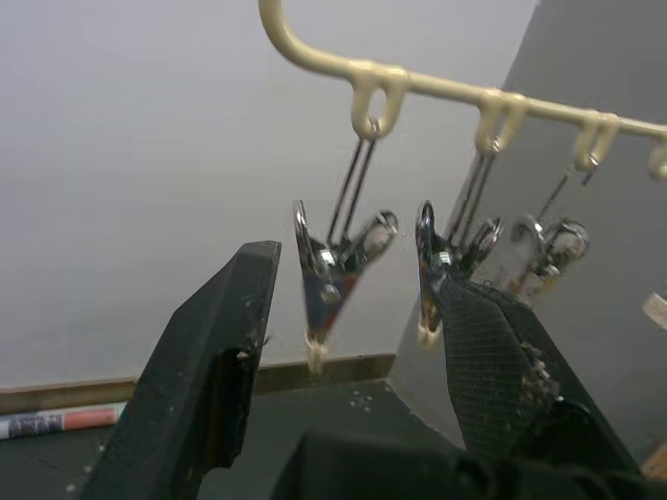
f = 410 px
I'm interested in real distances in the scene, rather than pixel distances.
**Question:** Let me check the distance from pixel 463,372 to pixel 528,453.
**Answer:** roughly 21 millimeters

**Question:** Give the 3D distance separating pixel 504,321 and pixel 474,340.
**Answer:** Around 10 millimeters.

**Question:** camera to pixel 474,340 distance pls
**Answer:** 82 millimeters.

**Question:** Looking at this photo, what's the depth of pixel 504,321?
**Answer:** It's 74 millimeters away.

**Question:** What's the depth to pixel 528,453?
**Answer:** Looks like 63 millimeters.

**Question:** Estimate, in the real 3D scene, the distance from pixel 520,407 to pixel 505,440.
**Answer:** It comes to 7 millimeters.

**Question:** Pixel 520,407 closer than 52 millimeters to the lens? Write 1 for yes and 0 for no.
**Answer:** 0

